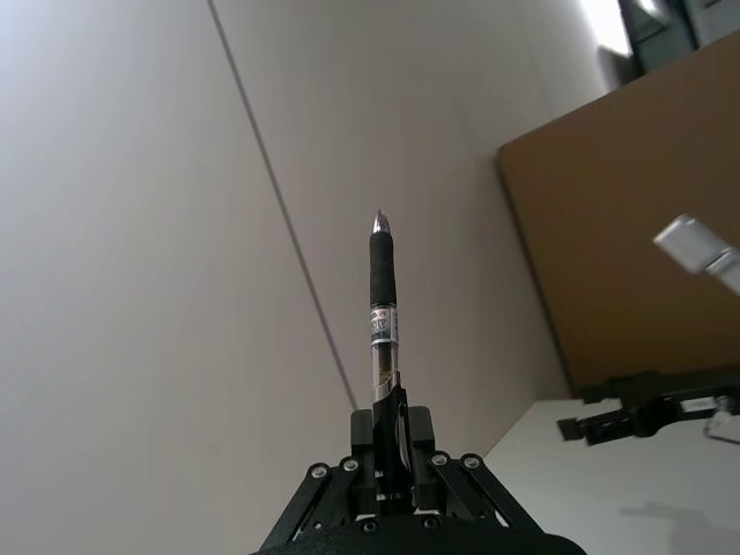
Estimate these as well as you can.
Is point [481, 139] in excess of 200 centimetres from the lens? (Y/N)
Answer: N
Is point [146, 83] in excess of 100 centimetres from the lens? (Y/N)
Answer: N
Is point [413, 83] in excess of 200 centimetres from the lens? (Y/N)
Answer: N
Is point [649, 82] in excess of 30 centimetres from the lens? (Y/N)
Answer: Y
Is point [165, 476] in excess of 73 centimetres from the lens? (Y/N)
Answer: N
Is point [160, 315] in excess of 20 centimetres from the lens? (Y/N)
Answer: Y
